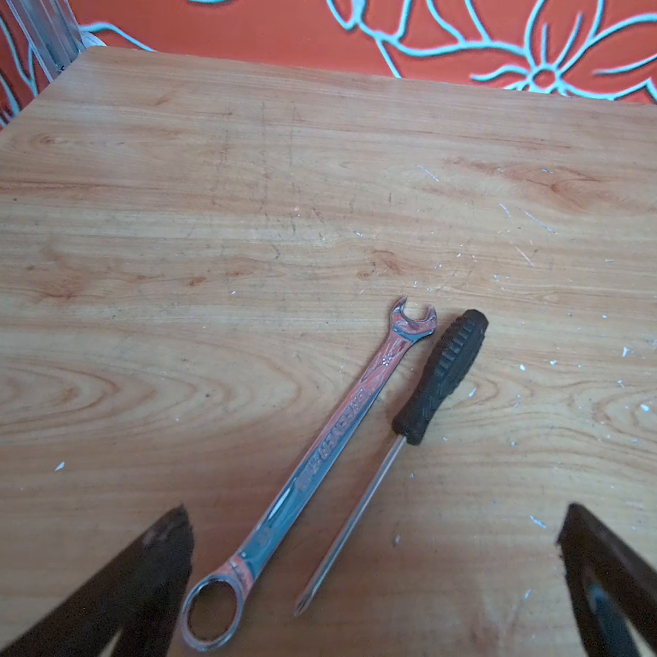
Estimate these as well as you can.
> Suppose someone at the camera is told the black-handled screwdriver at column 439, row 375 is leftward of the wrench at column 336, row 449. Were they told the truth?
no
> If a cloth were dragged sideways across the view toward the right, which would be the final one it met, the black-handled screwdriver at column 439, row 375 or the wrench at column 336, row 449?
the black-handled screwdriver
